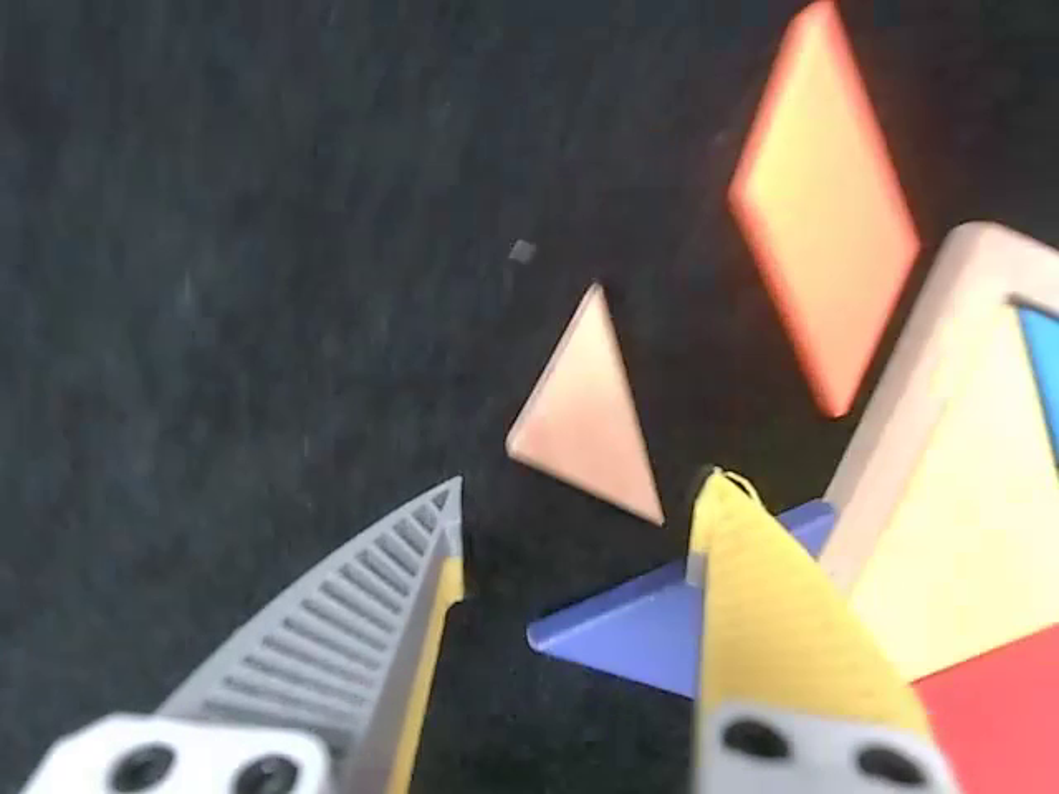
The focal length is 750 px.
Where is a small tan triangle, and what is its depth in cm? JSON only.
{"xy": [583, 416], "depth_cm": 14.8}
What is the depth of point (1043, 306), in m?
0.144
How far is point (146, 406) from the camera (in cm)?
14.3
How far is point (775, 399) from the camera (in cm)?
15.1
